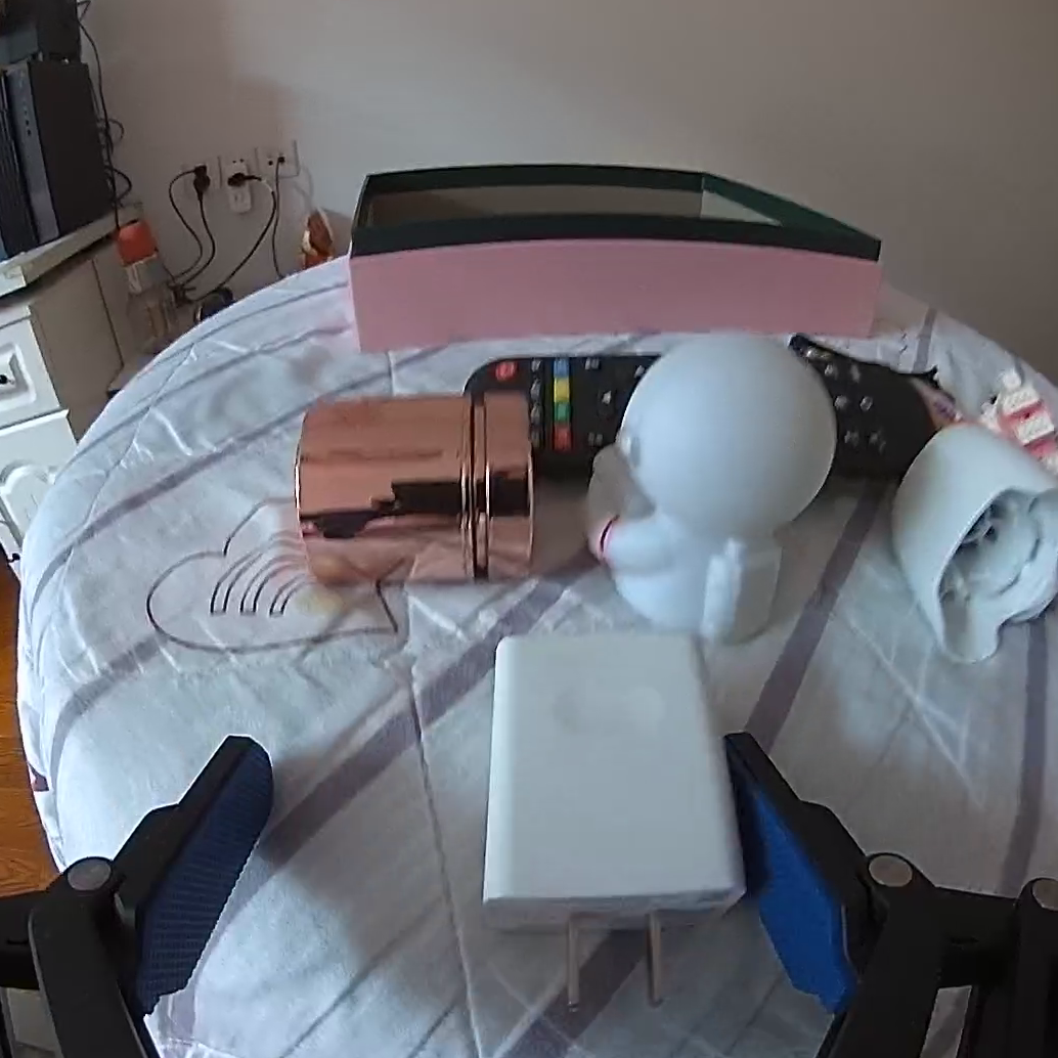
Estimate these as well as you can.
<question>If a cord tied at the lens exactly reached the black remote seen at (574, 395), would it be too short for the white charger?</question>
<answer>no</answer>
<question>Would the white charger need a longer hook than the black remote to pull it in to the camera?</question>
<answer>no</answer>
